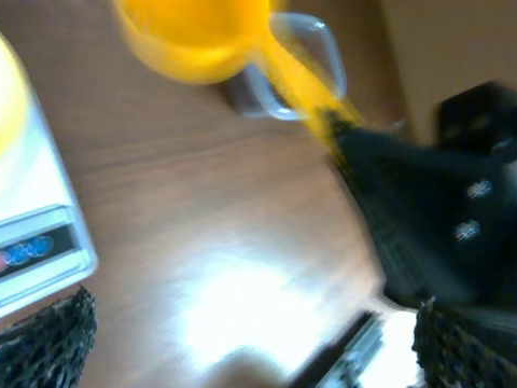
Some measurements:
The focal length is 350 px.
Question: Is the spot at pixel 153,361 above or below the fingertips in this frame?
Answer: Below.

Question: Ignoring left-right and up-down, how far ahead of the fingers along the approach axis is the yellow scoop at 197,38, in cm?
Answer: 7.0cm.

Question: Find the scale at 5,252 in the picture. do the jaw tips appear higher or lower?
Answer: Lower.

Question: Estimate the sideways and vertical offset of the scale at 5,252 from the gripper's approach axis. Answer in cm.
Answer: Left by 18.1cm / down by 7.4cm.

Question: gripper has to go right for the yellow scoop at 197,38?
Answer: Nope.

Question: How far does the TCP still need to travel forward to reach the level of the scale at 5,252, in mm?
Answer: 132mm.

